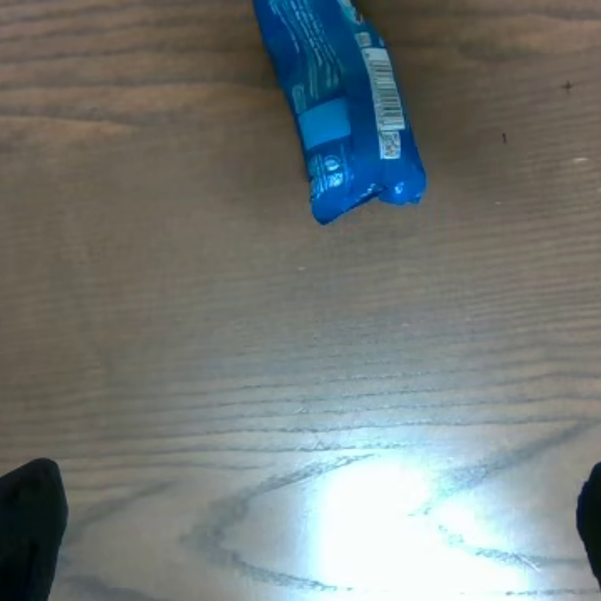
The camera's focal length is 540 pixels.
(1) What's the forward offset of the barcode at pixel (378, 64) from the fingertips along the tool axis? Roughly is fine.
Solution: 18cm from the fingertips.
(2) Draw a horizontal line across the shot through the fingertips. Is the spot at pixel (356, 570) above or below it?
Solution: The spot at pixel (356, 570) appears below the fingertips in the shot.
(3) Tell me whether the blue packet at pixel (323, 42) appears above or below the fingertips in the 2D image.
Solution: The blue packet at pixel (323, 42) appears above the fingertips in the 2D image.
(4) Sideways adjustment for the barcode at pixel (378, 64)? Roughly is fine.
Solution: Probably 3cm to the right.
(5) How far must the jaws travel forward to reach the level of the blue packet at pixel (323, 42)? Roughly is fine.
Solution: 19cm in the pointing direction.
